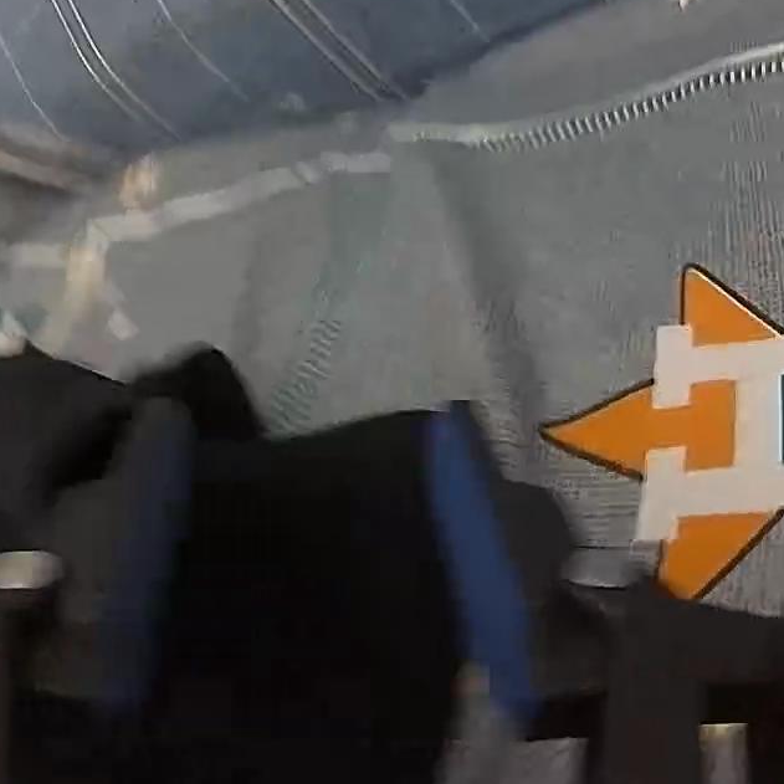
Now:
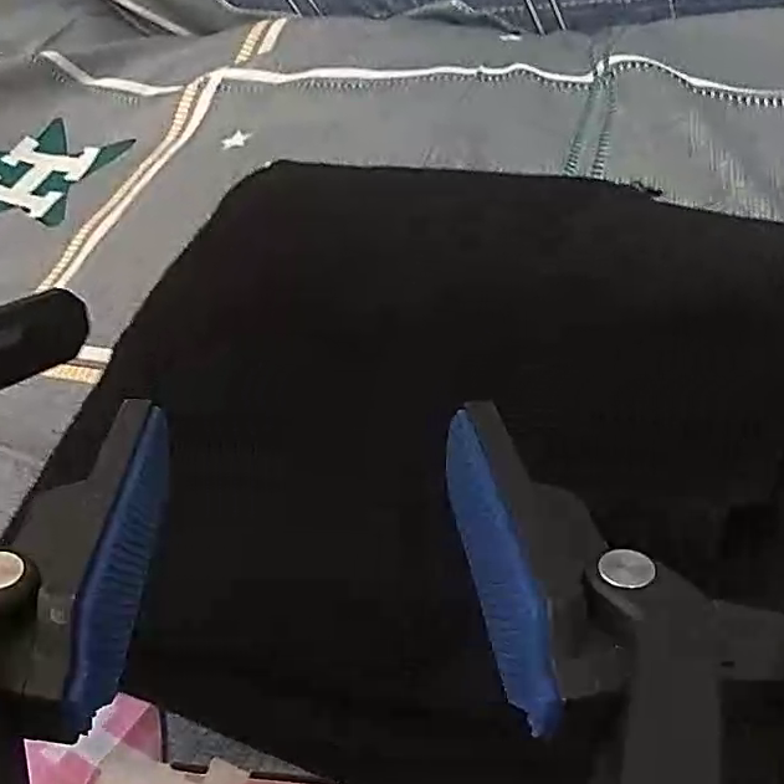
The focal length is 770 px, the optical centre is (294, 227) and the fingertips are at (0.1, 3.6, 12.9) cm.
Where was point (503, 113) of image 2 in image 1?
[299, 222]
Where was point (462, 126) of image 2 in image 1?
[268, 238]
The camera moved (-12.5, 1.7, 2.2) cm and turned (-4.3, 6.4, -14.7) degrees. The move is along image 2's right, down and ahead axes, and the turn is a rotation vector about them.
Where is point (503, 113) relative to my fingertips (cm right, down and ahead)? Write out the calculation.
Same point in image 1: (299, 222)
Lens distortion: small
With the camera's turn undone = (299, 222) rotated by (4.3, -6.4, 14.7) degrees = (222, 155)
Parallax in x = 222 - 503 = -281 px
Pixels from centre = 222 - 294 = -72 px
Depth = (focal length * move right - pixels from centre * move ahead) / parallax = (770 * (-12.5) - (-72) * 2.2) / (-281) = (-9625 - (-158.4)) / (-281) = -9466.6 / (-281) = 33.7 cm
Right of the camera: about 9.5 cm
Down from the camera: about -5.2 cm
From the fingertips = (right, down, depth) - fingertips = (9.5, -5.2, 33.7) - (0.1, 3.6, 12.9) = (9.4, -8.8, 20.8) cm
If I closed now, would that point be between the fingertips? no
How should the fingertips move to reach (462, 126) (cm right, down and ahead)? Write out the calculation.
Same point in image 1: (268, 238)
Lens distortion: small
With the camera's turn undone = (268, 238) rotated by (4.3, -6.4, 14.7) degrees = (187, 162)
Parallax in x = 187 - 462 = -275 px
Pixels from centre = 187 - 294 = -107 px
Depth = (focal length * move right - pixels from centre * move ahead) / parallax = (770 * (-12.5) - (-107) * 2.2) / (-275) = (-9625 - (-235.4)) / (-275) = -9389.6 / (-275) = 34.1 cm
Right of the camera: about 7.6 cm
Down from the camera: about -4.6 cm
From the fingertips = (right, down, depth) - fingertips = (7.6, -4.6, 34.1) - (0.1, 3.6, 12.9) = (7.5, -8.2, 21.2) cm
If I closed now, would that point be between the fingertips? no
